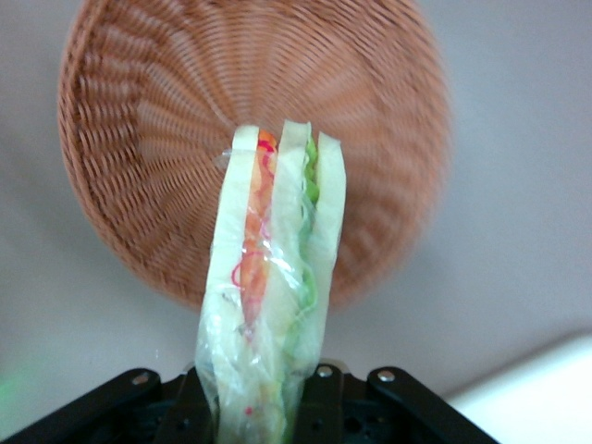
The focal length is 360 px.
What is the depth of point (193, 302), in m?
0.302
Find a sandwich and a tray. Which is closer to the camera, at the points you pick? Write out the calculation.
Sandwich: pixel (274, 277), depth ~ 10.9 cm
Tray: pixel (541, 399), depth ~ 33.1 cm
Depths: 10.9 < 33.1
Closer: sandwich
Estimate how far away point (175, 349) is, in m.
0.388
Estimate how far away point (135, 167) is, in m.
0.318
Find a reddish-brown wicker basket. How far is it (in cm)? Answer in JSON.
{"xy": [139, 121], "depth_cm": 31.0}
